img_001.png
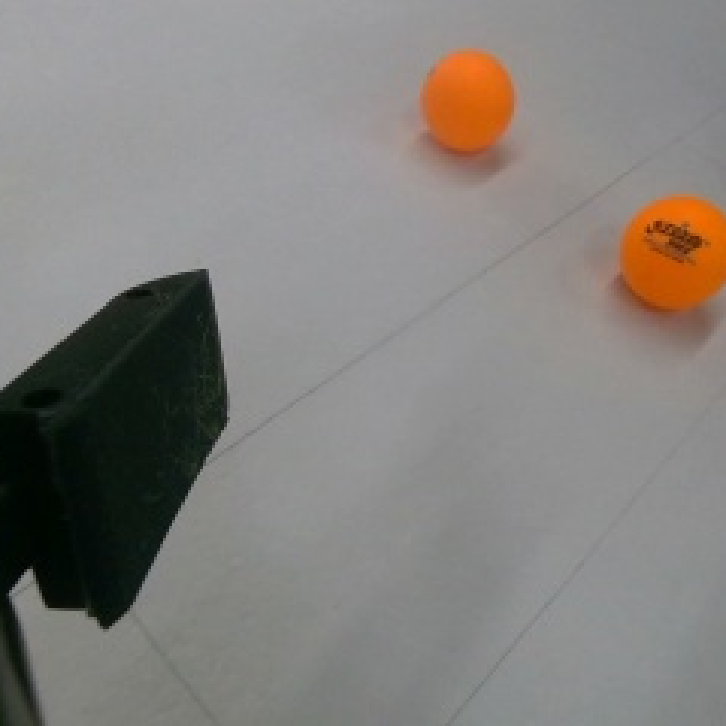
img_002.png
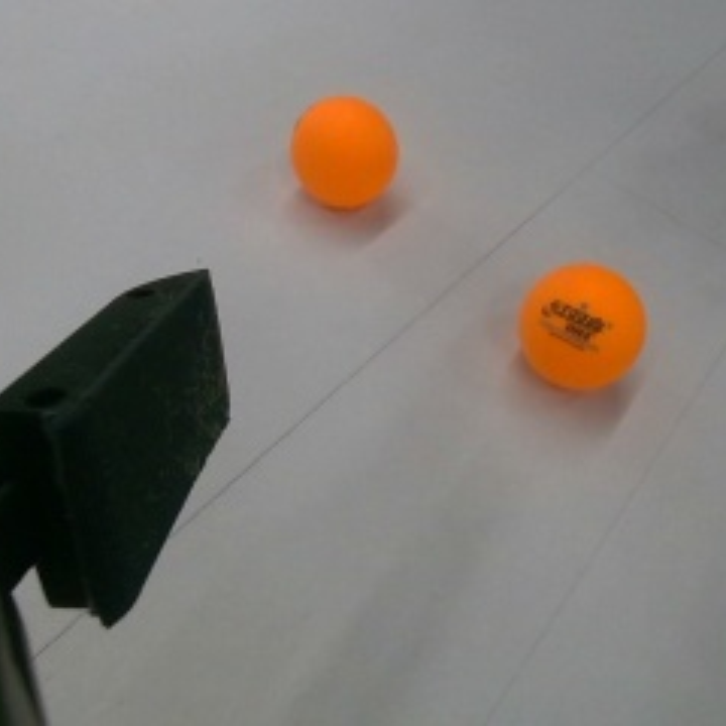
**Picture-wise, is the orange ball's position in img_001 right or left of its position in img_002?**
Right.

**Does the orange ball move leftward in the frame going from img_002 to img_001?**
No.

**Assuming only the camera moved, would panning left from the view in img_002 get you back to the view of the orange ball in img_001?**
Yes.

